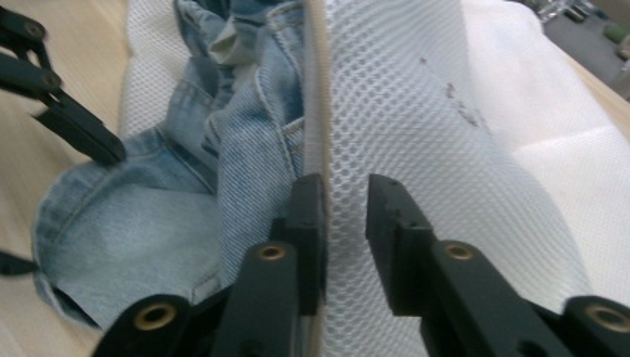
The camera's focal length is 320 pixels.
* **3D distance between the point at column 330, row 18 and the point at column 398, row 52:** 3.5 centimetres
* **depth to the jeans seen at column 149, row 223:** 18.9 centimetres
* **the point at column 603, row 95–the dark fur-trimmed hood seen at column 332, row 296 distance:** Not found
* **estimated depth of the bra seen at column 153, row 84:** Can't see any bra
